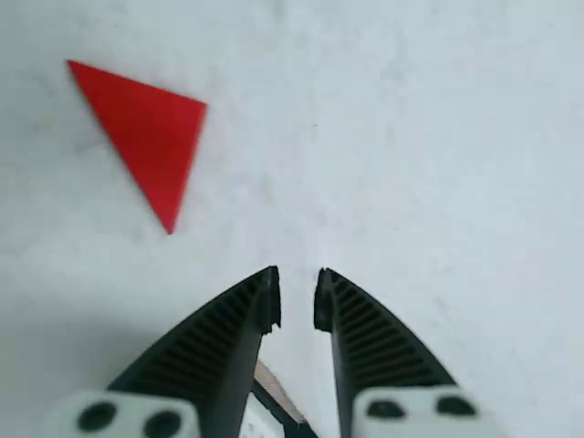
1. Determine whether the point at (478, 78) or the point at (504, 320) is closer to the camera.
point at (478, 78)
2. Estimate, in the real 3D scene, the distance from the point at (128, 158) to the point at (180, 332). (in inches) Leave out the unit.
5.4
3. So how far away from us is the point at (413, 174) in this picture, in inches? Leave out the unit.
8.5
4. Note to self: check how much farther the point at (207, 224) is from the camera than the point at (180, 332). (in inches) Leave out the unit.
4.8
